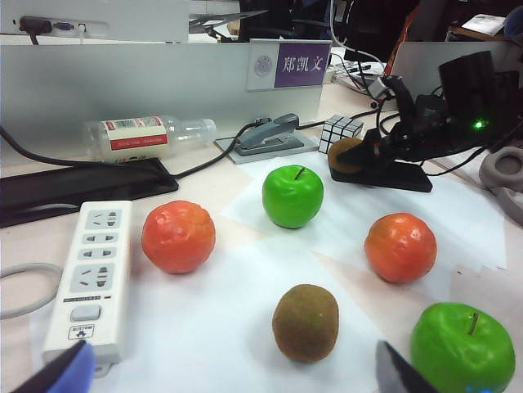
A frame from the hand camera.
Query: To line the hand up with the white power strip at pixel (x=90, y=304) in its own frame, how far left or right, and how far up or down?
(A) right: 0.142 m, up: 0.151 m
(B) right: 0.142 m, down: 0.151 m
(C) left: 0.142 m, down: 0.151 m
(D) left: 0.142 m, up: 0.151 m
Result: C
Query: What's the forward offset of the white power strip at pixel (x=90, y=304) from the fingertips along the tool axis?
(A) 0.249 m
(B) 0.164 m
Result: B
